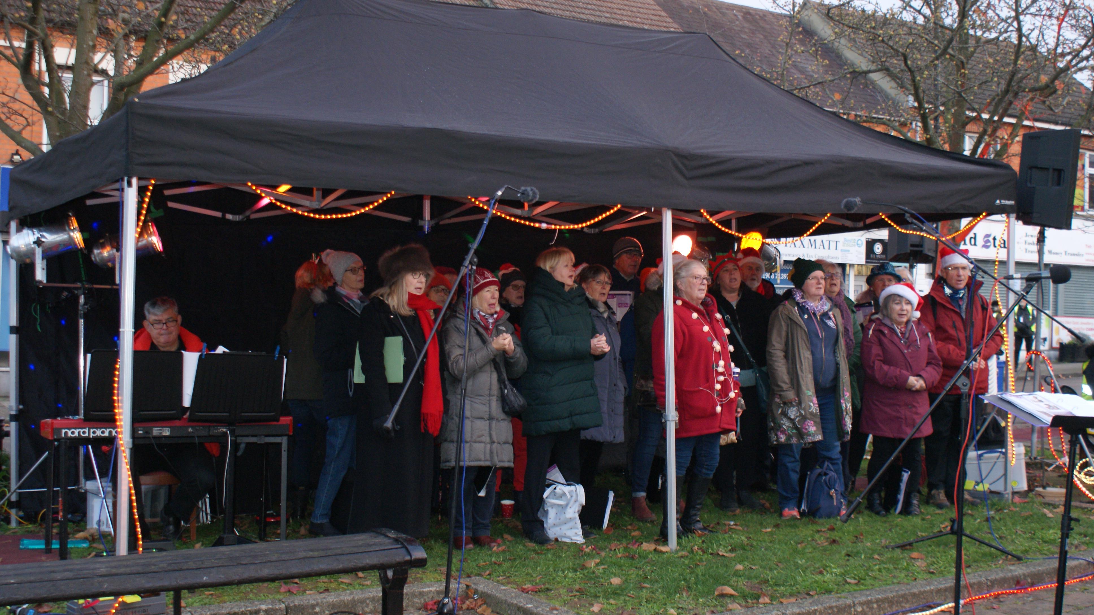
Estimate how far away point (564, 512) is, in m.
5.773
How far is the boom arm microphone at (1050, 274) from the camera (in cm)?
481.2
